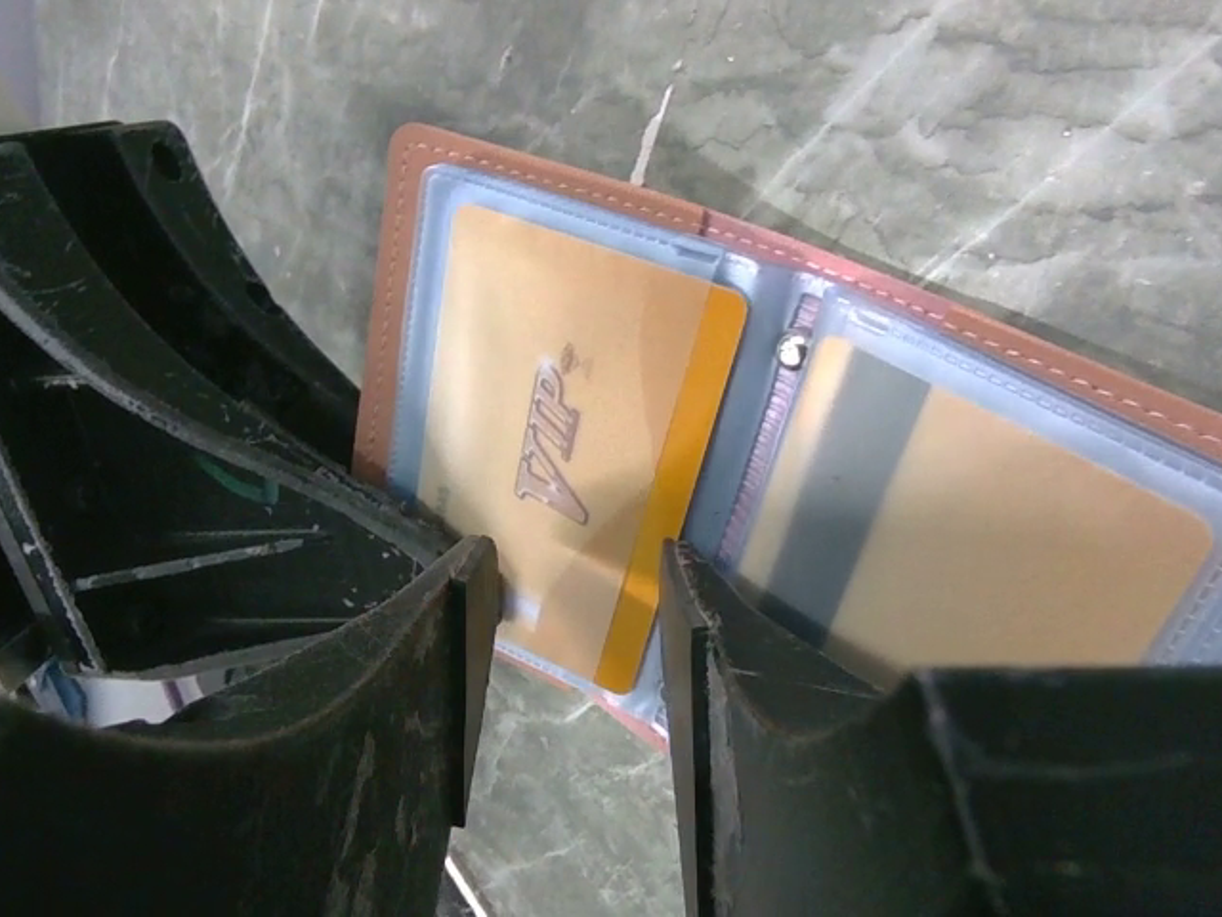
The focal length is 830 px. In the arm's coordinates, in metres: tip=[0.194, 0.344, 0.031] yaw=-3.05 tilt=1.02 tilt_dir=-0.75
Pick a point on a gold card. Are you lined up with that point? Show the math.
Gold card: at (585, 335)
Spot straight below the gripper: (606, 550)
Gap right in the image ~ 0.000 m
Gap up in the image ~ 0.040 m
Image right, in the arm's axes = (cos(yaw), sin(yaw)) = (cos(-3.05), sin(-3.05)) = (-0.996, -0.091)
Image up, in the arm's axes = (-sin(yaw), cos(yaw)) = (0.091, -0.996)
Move = gap right * image right + gap up * image up = 0.000 * (-0.996, -0.091) + 0.040 * (0.091, -0.996) = (0.004, -0.040) m
Goal = tip + move = (0.194, 0.344) + (0.004, -0.040) = (0.198, 0.304) m
Length of the move = sqrt(0.004**2 + (-0.040)**2) = 0.040 m
Lined up (within 0.02 m)? 0.040 >= 0.02, so no
